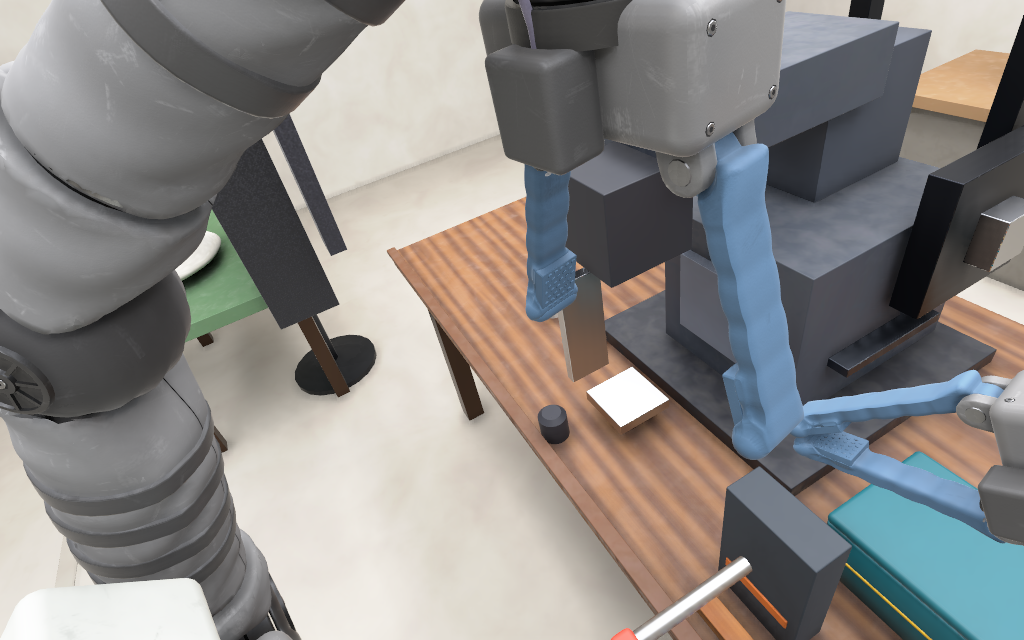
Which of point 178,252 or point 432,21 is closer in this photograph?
point 178,252

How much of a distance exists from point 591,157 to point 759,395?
0.109 m

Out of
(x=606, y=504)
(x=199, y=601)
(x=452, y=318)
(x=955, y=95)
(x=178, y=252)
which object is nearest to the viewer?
(x=178, y=252)

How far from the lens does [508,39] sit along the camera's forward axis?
19.8 centimetres

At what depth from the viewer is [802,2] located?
145.77 inches

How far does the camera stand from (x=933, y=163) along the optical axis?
2.397 m

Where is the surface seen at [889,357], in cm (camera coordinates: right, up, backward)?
(75.7, -7.5, -111.8)

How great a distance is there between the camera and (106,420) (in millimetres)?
290

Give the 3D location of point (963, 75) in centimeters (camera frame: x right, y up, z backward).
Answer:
(191.0, 103.4, -236.0)

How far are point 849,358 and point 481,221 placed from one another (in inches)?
50.00

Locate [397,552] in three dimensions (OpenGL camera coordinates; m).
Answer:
(-0.388, -0.789, -1.893)

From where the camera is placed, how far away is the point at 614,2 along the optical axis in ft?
0.503

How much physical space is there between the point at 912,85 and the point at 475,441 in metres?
1.739

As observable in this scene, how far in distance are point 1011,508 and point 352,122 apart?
4.421 meters

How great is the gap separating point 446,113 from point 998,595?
4.401m

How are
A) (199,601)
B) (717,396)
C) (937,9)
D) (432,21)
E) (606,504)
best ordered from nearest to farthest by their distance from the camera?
(199,601) → (606,504) → (717,396) → (937,9) → (432,21)

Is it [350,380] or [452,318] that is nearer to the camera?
[452,318]

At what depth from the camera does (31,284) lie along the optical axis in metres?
0.222

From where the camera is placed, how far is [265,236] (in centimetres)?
187.8

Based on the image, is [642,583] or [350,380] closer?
[642,583]

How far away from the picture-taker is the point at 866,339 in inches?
39.68

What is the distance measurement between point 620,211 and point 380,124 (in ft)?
12.753

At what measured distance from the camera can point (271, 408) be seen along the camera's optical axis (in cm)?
257.4
